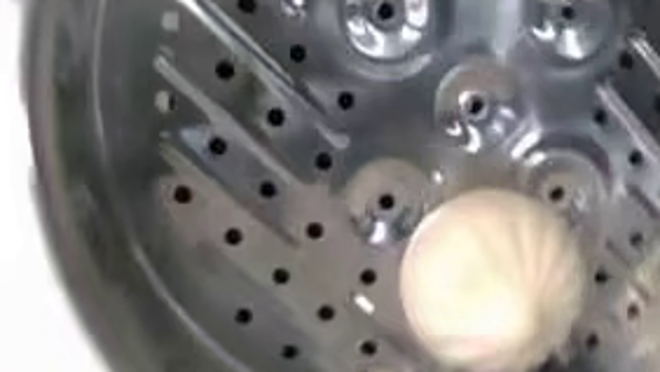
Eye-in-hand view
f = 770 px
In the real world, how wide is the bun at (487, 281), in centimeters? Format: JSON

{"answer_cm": 7.1}

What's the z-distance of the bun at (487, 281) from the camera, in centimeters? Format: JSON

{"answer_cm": 28.7}

